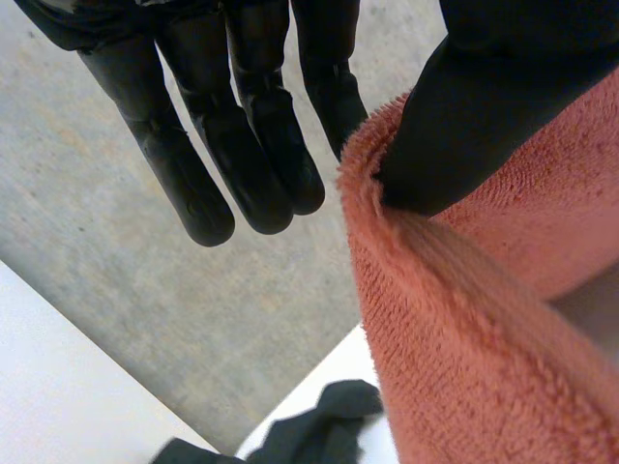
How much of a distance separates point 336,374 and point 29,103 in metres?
0.67

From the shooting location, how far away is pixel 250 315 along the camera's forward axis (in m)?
0.69

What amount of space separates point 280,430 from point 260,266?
31.9 centimetres

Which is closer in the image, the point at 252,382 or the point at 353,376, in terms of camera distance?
the point at 353,376

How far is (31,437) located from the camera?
1.351ft

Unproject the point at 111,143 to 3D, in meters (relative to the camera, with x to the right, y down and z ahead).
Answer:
(-0.338, -0.156, 0.641)

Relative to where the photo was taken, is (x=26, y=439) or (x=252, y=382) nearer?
(x=26, y=439)

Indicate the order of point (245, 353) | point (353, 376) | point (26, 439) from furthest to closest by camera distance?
point (245, 353) > point (353, 376) > point (26, 439)

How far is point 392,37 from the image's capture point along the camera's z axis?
2.317 feet

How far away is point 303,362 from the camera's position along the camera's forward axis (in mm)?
715

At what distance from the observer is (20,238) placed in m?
0.63

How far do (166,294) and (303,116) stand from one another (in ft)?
1.32

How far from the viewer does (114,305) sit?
65.8cm

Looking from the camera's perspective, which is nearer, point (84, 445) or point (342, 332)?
point (84, 445)

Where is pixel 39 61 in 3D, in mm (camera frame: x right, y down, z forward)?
(-445, -286, 617)

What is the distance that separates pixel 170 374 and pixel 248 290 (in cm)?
20.4

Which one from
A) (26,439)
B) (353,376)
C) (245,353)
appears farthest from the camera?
(245,353)

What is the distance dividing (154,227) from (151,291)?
11.3 centimetres

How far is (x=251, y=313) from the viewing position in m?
0.69

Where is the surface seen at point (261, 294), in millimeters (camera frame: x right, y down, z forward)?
(-89, 108, 696)

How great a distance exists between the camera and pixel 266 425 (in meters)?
0.68

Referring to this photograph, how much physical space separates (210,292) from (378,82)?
496mm

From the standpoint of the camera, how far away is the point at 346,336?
71.6 cm
